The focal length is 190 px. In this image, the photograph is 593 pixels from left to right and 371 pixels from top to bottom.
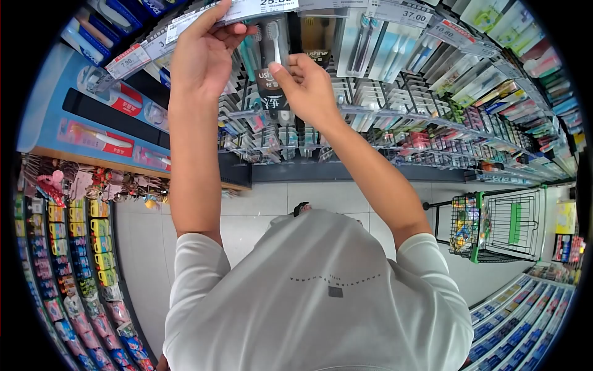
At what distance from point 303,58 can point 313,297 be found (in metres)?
0.312

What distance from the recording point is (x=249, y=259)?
255 mm

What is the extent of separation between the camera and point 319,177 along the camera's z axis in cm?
138.3

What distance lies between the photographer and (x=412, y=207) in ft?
0.892

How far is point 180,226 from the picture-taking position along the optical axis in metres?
0.244

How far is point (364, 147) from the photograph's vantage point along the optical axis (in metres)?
0.256

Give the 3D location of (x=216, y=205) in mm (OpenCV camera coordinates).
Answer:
(-133, 18, 269)

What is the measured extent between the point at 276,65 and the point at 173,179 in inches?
8.27

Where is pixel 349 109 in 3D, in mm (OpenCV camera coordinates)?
(104, -193, 393)

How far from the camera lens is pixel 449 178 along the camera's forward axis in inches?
50.07

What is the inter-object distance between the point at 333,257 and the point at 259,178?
1155mm

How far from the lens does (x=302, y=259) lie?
0.266 meters

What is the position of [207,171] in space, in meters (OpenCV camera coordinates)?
(-0.120, -0.028, 0.213)

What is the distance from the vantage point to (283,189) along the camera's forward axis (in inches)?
54.96

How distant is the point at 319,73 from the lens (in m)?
0.213

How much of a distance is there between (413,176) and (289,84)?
1.371 m
